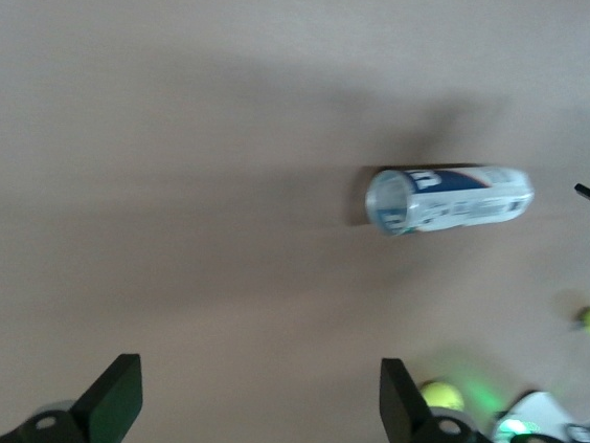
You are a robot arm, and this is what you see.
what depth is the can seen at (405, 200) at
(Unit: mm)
Roughly 455 millimetres from the viewpoint.
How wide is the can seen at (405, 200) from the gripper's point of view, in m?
0.069 metres
